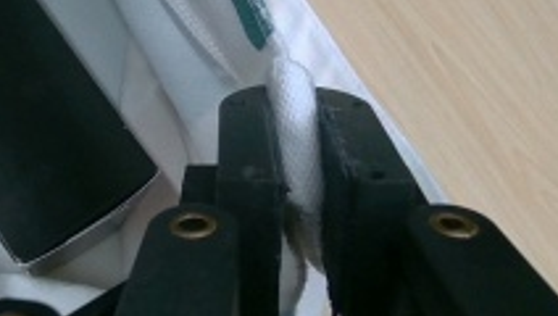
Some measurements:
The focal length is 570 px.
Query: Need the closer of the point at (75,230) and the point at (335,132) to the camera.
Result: The point at (335,132)
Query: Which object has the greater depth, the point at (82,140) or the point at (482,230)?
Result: The point at (82,140)
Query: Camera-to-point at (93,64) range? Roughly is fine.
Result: 238 mm
